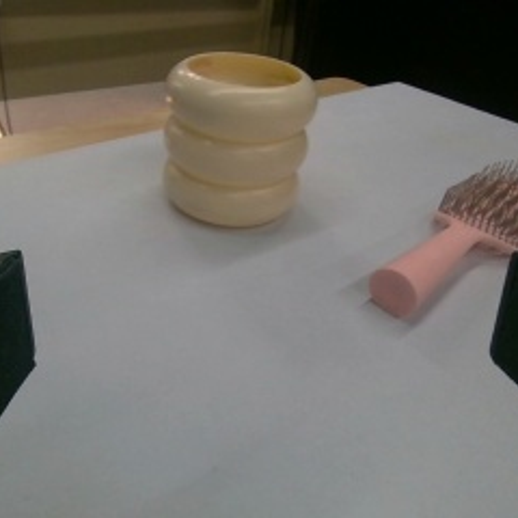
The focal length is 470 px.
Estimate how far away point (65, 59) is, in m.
1.443
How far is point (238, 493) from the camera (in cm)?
18.5
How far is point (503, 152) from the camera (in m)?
0.481
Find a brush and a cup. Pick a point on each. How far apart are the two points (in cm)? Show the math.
Brush: pixel (473, 229), depth ≈ 31.8 cm
Cup: pixel (240, 141), depth ≈ 29.3 cm
Difference in the image plane ≈ 17.0 cm
Depth difference = 31.8 - 29.3 = 2.5 cm
Distance = √(difference in the image plane² + depth difference²) = √(17.0² + 2.5²) = 17.2 cm
